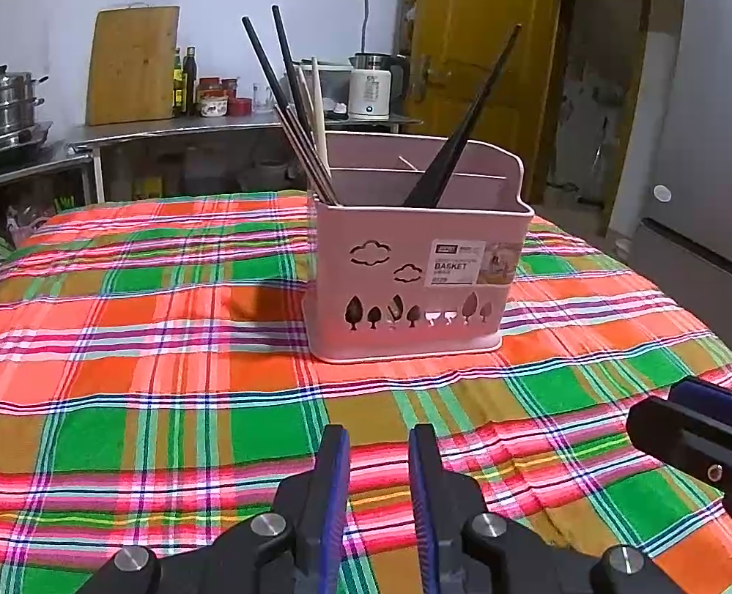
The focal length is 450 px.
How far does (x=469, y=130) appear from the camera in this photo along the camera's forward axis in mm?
276

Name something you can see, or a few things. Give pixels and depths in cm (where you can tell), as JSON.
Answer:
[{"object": "yellow door", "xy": [484, 22], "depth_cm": 161.6}, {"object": "kettle", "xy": [371, 91], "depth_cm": 143.3}, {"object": "pink utensil basket", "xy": [418, 278], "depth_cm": 29.5}, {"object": "counter", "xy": [184, 132], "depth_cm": 117.7}, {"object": "steamer pot", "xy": [4, 102]}, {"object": "plaid tablecloth", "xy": [96, 395], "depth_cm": 24.4}]

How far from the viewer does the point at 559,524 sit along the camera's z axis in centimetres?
19.6

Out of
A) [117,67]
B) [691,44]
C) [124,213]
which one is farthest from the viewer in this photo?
[117,67]

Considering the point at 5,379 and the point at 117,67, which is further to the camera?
the point at 117,67

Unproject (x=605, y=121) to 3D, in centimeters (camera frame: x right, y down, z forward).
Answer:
(218.2, -165.6, 350.9)

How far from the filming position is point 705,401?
5.19 inches

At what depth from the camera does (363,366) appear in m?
0.305

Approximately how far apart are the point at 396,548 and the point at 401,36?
6.812 feet

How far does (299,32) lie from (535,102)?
46.08 inches

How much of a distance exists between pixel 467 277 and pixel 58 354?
301mm

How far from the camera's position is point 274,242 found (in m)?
0.450

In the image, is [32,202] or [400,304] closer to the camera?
[400,304]

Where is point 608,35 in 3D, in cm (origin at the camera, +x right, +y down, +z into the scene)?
(192.1, -215.4, 280.5)

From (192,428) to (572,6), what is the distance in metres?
3.979

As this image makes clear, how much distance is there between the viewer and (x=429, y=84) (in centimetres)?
163.0

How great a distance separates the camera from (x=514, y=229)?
0.954 feet

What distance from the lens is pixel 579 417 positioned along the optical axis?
270 mm
